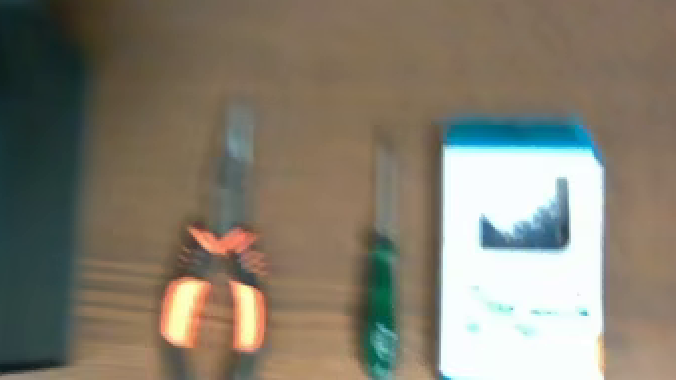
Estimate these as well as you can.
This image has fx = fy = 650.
[INFO] the point at (631, 229) distance from lens: 35.8cm
[INFO] depth of the point at (504, 112): 37.5cm
[INFO] the point at (122, 130) / the point at (24, 343) distance: 13.7cm
[INFO] direct distance the point at (639, 18)–the point at (476, 14): 9.2cm
[INFO] distance camera to the point at (122, 130): 38.4cm
[INFO] the point at (639, 18) observed depth: 38.4cm
[INFO] farther object (the point at (476, 14) | the point at (24, 343)): the point at (476, 14)
